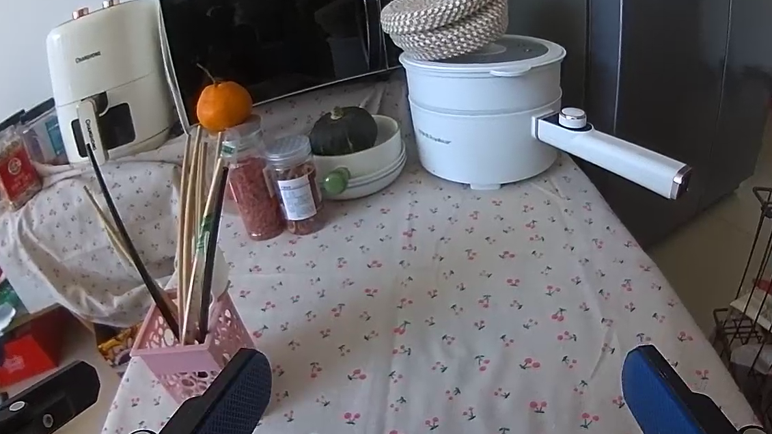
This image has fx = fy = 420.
(1) Please tell me whether the long handle at (x=664, y=176) or the white electric pot at (x=489, y=124) is farther from the camera.
Solution: white electric pot
(2) narrower than 50 mm, the squash at (x=345, y=130)?
Solution: nope
(3) Range to the squash at (x=345, y=130) in mm? Just the number.
Solution: 560
